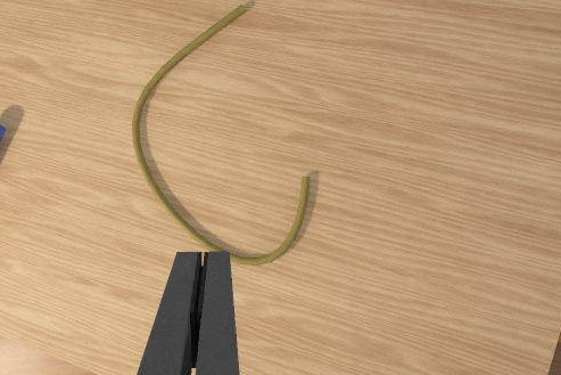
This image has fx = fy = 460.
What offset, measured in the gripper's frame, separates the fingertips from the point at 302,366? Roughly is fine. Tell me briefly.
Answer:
Move the gripper 2 inches to the right, 6 inches down and 5 inches forward.
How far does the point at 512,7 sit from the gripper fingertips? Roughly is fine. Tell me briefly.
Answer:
Estimated at 10 inches.
